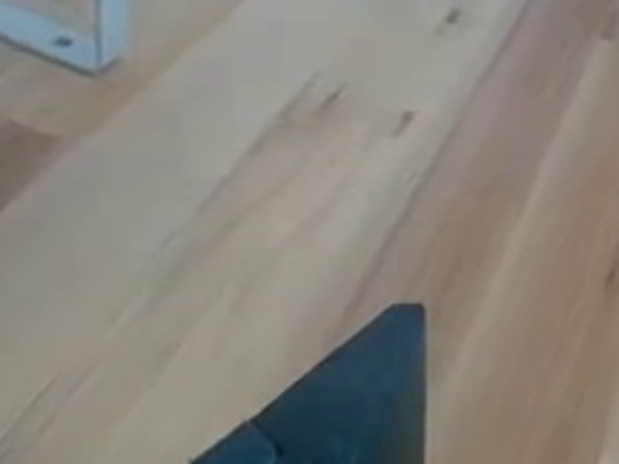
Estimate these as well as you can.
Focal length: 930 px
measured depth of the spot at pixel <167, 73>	13in
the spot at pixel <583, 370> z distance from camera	10in
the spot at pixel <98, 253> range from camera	10in
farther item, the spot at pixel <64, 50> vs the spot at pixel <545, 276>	the spot at pixel <64, 50>
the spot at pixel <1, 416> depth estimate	9in
